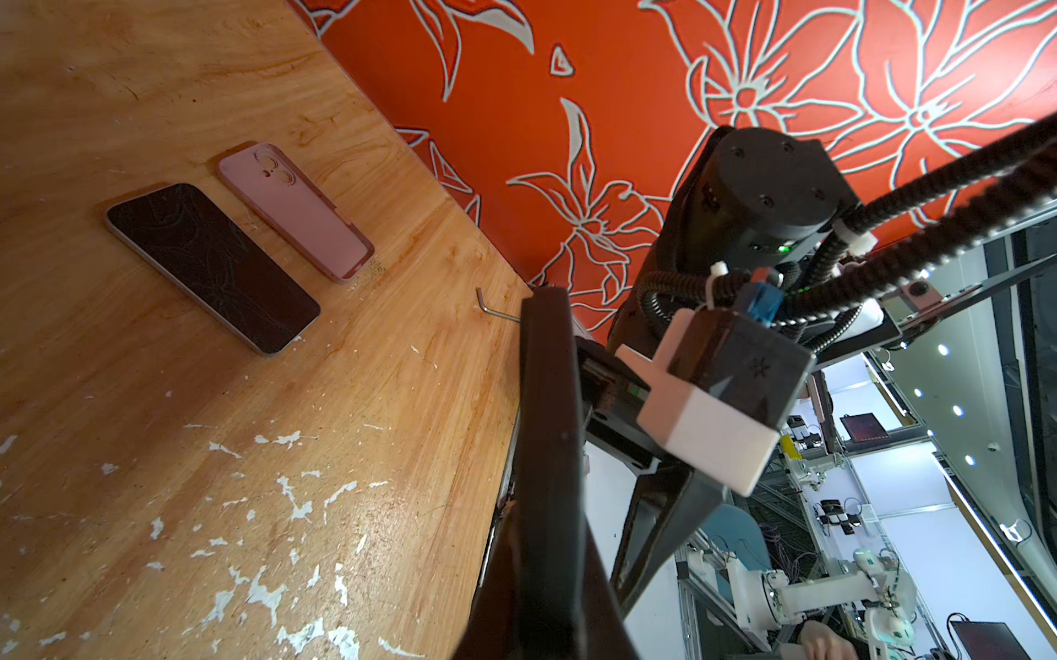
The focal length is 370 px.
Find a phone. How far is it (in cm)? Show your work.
Position in the image: (170, 223)
Opposite edges: (187, 293), (241, 229)
Size in the image = √((241 − 187)² + (293 − 229)²) = 84 px
Real size ≈ 7.0 cm
Depth = focal length × real size / size in the image = 370 × 7.0 / 84 = 30.8 cm
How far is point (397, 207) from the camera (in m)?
0.529
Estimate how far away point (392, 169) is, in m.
0.552
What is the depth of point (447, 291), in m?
0.543
